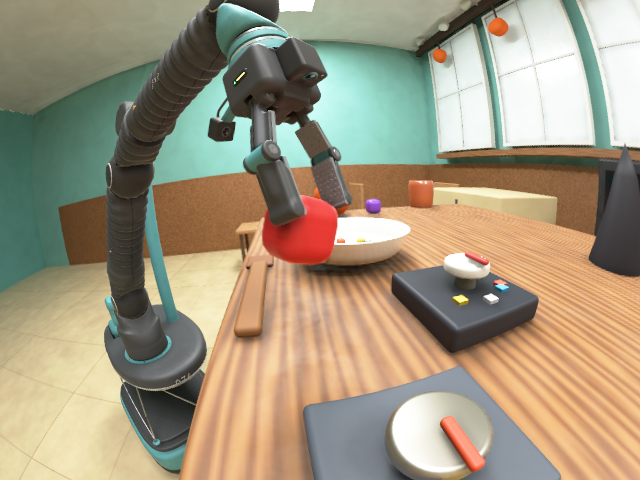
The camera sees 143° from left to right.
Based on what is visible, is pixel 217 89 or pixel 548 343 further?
pixel 217 89

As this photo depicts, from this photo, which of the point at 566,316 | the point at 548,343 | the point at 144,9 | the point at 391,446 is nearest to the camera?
the point at 391,446

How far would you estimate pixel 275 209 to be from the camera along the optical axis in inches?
6.72

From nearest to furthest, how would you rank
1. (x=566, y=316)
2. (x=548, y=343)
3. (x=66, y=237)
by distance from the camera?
(x=548, y=343) < (x=566, y=316) < (x=66, y=237)

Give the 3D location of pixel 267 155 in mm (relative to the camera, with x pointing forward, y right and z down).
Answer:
(155, -34, -54)

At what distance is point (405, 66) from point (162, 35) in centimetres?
349.0

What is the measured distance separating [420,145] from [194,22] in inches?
154.87

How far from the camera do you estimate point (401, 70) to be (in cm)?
320.6

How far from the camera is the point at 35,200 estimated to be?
256.5cm

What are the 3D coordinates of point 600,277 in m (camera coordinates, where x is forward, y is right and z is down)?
(0.246, 0.485, 0.065)

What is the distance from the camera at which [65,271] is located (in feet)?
8.763

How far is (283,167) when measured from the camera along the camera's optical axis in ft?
0.537

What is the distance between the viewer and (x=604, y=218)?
0.278 m

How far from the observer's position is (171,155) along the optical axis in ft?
9.839

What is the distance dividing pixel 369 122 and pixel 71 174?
4852 mm

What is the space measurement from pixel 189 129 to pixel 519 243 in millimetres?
3680

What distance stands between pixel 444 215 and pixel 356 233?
0.498m

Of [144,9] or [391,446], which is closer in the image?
[391,446]

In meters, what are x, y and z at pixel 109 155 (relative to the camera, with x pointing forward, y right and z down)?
(2.787, -3.162, -1.269)

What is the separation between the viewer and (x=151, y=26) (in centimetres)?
175.9

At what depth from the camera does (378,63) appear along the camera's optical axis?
3.134m

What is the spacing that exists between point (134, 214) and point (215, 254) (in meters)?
3.012

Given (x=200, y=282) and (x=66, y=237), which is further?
(x=66, y=237)
